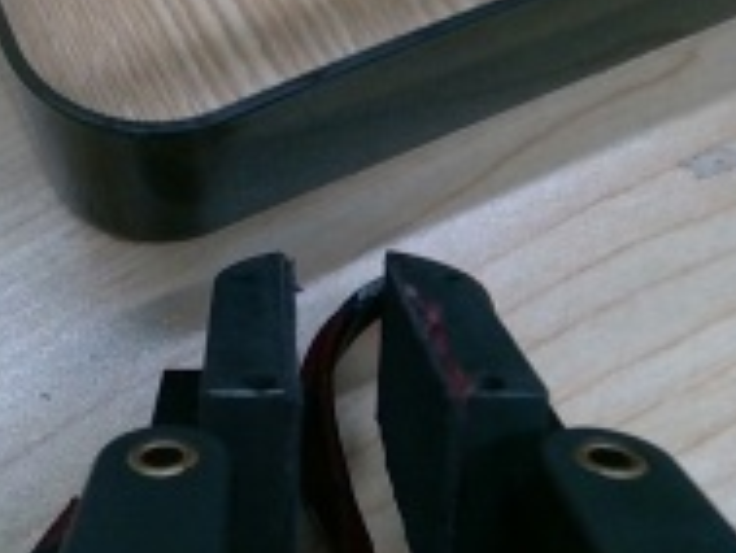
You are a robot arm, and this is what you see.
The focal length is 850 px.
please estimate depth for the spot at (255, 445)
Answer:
~7.3 centimetres
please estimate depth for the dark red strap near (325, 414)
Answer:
~9.5 centimetres
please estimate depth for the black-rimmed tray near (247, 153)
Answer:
~10.7 centimetres
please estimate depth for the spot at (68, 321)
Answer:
~11.4 centimetres
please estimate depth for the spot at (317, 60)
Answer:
~13.0 centimetres
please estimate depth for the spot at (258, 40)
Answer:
~12.9 centimetres
